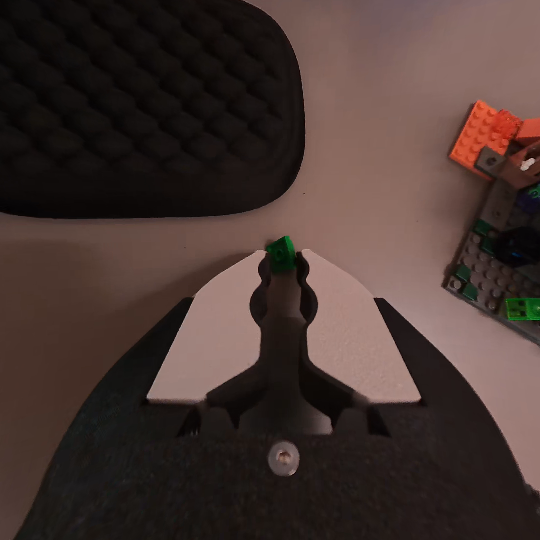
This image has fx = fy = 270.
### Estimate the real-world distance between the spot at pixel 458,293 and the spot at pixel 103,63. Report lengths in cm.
22.5 centimeters

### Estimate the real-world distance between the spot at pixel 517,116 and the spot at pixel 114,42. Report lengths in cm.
25.5 centimeters

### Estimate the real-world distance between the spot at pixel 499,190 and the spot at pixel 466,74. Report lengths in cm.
9.0 centimeters

